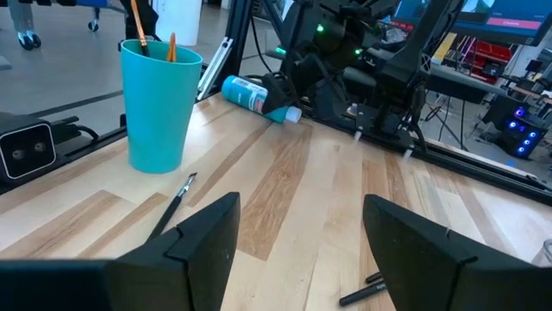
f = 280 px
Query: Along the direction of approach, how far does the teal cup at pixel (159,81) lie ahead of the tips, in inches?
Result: approx. 6.7 in
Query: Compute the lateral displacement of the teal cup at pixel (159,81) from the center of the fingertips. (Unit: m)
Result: 0.118 m left
